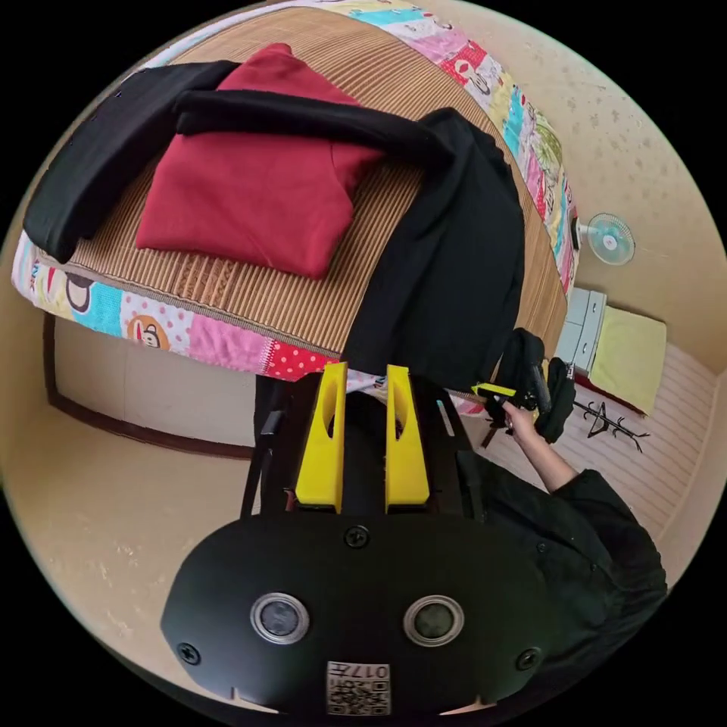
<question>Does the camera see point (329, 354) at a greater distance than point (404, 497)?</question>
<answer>yes</answer>
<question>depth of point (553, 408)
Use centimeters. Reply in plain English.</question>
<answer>By my estimate, point (553, 408) is 60.0 cm from the camera.</answer>
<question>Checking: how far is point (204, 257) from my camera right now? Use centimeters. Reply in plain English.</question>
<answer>By my estimate, point (204, 257) is 18.6 cm from the camera.</answer>
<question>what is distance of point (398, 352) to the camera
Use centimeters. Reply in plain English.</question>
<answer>Point (398, 352) has a depth from the camera of 35.3 cm.</answer>
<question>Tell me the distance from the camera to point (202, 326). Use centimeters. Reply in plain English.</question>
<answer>The z-distance from the camera to point (202, 326) is 21.6 cm.</answer>
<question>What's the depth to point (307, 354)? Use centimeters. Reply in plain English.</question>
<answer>The photo places point (307, 354) at a depth of 29.4 cm.</answer>
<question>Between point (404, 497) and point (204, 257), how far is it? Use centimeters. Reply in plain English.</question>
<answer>The distance separating point (204, 257) and point (404, 497) is roughly 29.8 cm.</answer>
